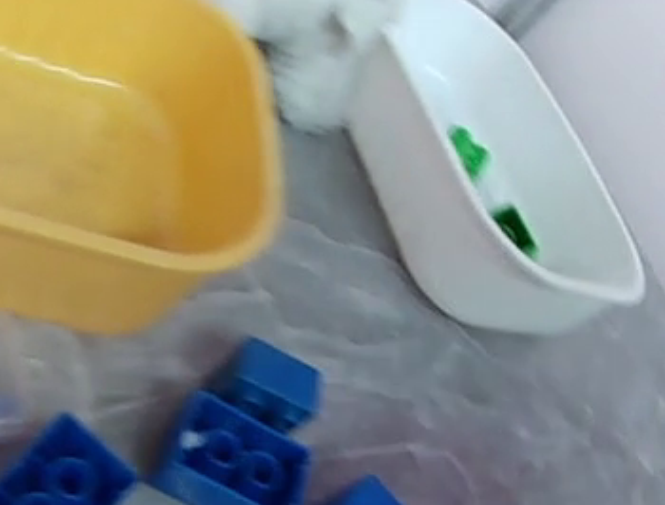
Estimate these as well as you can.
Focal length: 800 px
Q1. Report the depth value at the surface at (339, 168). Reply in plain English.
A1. The estimated depth of the surface at (339, 168) from the camera is 43.1 centimeters.

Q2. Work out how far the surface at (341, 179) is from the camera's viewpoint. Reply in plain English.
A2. The distance between the camera and the surface at (341, 179) comes out to 42.7 centimeters.

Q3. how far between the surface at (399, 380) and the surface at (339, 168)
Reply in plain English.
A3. The 3D distance between the surface at (399, 380) and the surface at (339, 168) comes to 12.7 centimeters.

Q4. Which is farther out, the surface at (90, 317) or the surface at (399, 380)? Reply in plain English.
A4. Of the surface at (90, 317) and the surface at (399, 380), the one with the larger depth is the surface at (399, 380).

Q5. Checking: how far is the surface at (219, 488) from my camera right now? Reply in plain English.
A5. From the lens, the surface at (219, 488) is about 24.5 centimeters away.

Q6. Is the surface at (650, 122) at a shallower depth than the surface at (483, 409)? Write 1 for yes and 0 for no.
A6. 0

